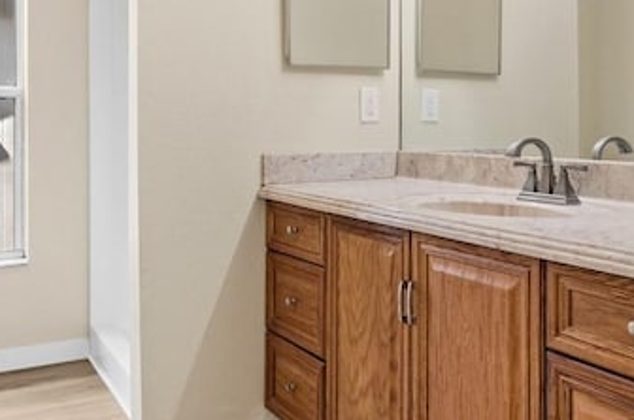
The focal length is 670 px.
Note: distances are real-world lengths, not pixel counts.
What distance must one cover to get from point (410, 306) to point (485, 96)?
898 mm

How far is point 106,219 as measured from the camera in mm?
3231

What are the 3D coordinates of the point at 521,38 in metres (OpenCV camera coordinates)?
(0.63, -0.53, 2.02)

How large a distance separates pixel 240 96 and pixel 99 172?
54.0 inches

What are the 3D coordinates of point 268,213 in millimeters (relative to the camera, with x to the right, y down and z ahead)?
(-155, 9, 2156)

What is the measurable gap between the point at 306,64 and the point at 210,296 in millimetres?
813

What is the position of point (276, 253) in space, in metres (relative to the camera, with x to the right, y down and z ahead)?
(-0.13, 0.13, 2.13)

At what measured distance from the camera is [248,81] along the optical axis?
210 cm

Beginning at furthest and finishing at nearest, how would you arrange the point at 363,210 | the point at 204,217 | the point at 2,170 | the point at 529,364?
1. the point at 2,170
2. the point at 204,217
3. the point at 363,210
4. the point at 529,364

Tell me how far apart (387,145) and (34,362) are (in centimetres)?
195

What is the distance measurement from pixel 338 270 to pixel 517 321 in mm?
631

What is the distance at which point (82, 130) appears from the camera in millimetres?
3140

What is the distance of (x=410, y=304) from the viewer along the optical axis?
1.57 m

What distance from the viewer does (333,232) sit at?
1.84 m

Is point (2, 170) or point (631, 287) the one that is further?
point (2, 170)

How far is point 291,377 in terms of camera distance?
208 centimetres

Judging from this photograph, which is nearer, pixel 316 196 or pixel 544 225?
pixel 544 225

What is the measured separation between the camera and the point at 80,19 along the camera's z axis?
121 inches

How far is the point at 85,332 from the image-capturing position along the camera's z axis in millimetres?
3256

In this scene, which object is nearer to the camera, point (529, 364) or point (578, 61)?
point (529, 364)

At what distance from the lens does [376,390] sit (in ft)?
5.61

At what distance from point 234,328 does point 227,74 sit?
0.81m

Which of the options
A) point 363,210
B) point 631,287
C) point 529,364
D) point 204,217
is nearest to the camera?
point 631,287
